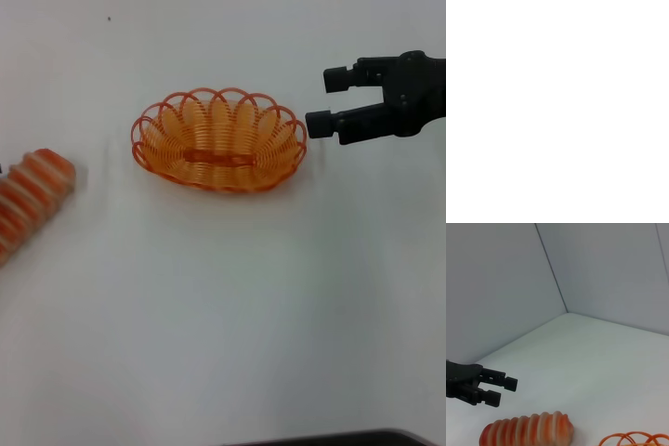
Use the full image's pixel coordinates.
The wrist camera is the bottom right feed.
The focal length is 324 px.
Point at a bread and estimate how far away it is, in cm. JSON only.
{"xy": [526, 433], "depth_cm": 49.1}
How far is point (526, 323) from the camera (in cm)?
100.1
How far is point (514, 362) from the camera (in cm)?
85.7
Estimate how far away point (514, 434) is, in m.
0.50
